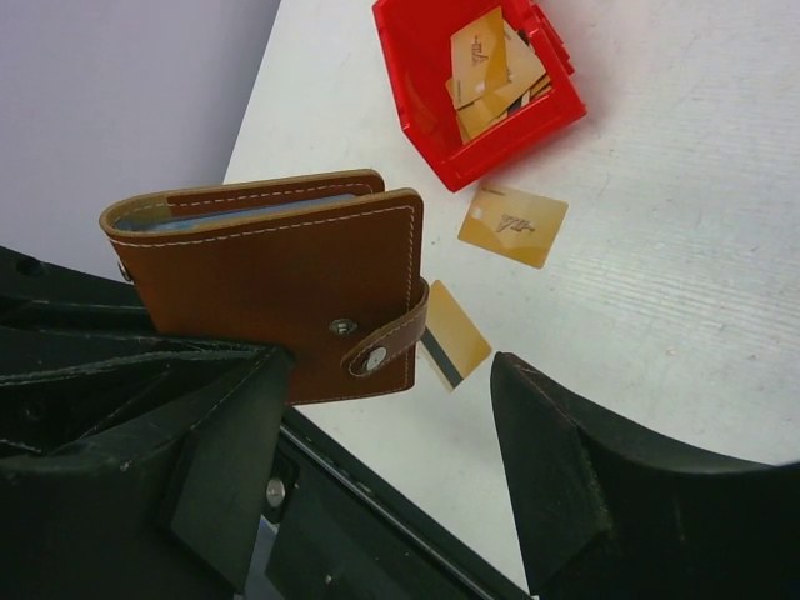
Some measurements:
Between the red bin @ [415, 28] and the wallet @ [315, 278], my fingertips are closest to the wallet.
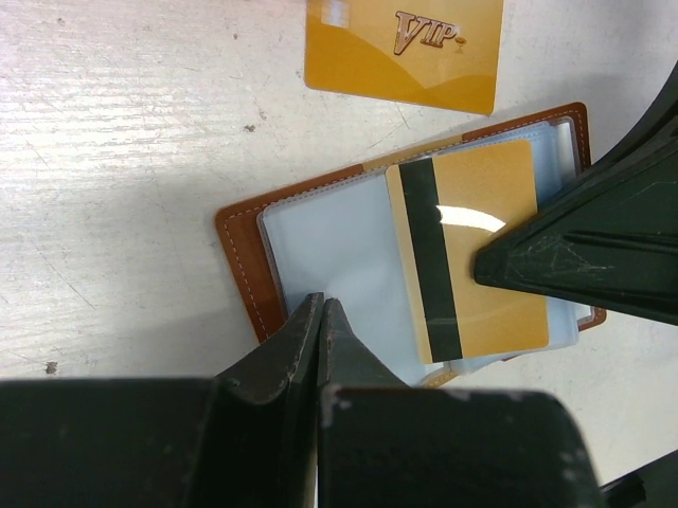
Between the brown folding card holder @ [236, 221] and the gold credit card @ [452, 200], my fingertips are closest to the brown folding card holder.
